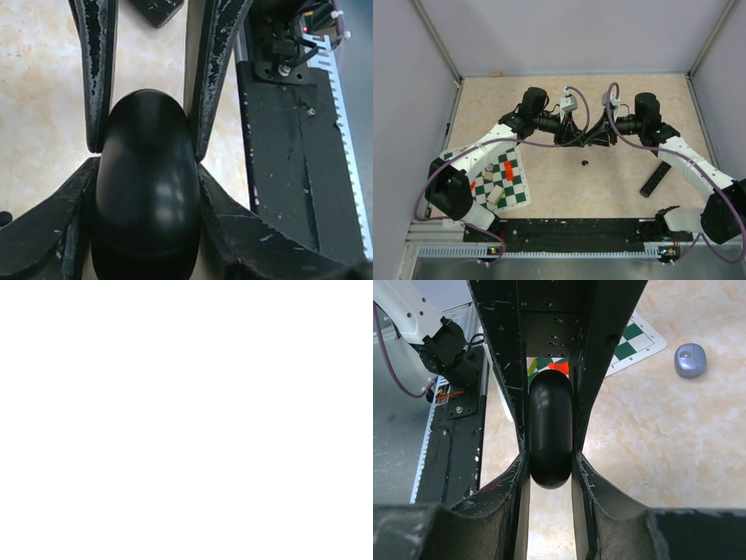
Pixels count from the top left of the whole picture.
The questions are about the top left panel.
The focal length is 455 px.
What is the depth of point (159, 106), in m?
0.128
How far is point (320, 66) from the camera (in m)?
0.518
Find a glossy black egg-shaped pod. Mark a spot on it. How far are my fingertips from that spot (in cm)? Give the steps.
Where the fingertips would meet: pixel (142, 173), depth ≈ 14.9 cm
Glossy black egg-shaped pod: pixel (143, 209), depth ≈ 10.1 cm
Ahead = object depth − fingertip depth = 10.1 − 14.9 = -4.8 cm
Right of the fingertips ≈ 0.0 cm
Down from the fingertips ≈ 0.2 cm
Straight-line distance = √(ahead² + right² + down²) = √((-4.8)² + 0.0² + 0.2²) = 4.8 cm
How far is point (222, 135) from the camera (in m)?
0.442
